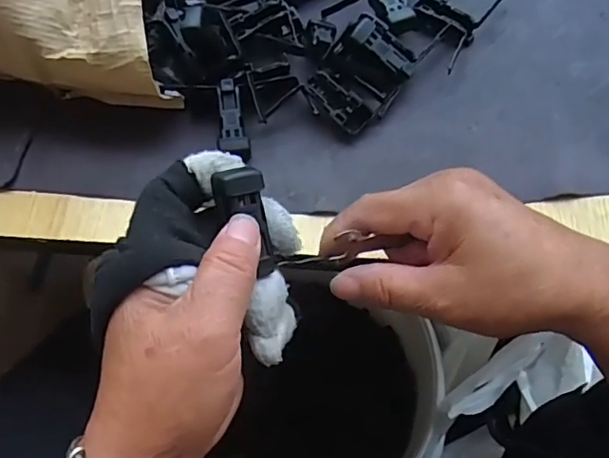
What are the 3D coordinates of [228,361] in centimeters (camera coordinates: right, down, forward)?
(-2.9, 5.0, 20.7)

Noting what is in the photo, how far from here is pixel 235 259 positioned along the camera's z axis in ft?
0.713

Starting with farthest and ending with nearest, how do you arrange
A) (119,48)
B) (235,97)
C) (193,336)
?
(235,97), (119,48), (193,336)

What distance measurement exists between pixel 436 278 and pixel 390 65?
0.168 metres

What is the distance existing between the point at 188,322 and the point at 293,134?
18.4 centimetres

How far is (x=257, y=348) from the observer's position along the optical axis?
0.233m

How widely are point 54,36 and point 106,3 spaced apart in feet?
0.116

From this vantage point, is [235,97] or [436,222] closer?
[436,222]

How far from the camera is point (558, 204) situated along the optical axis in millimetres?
320

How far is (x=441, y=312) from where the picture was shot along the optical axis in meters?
0.241

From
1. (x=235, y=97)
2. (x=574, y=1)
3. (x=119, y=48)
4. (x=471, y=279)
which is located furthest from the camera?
(x=574, y=1)

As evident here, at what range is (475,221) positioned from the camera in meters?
0.231

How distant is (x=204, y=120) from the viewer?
366 millimetres

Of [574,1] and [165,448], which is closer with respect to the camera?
[165,448]

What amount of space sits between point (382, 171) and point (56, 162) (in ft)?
0.690

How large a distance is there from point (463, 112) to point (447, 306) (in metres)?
0.165

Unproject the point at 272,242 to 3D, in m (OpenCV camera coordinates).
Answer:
(-0.014, 0.006, 0.247)

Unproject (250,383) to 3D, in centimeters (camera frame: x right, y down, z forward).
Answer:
(-6.0, 17.0, 60.1)

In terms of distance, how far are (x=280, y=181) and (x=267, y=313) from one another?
123mm

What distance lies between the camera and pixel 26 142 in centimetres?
36.1

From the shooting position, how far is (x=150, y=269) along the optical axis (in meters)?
0.209

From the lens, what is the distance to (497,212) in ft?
0.762

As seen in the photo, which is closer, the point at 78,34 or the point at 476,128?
the point at 78,34
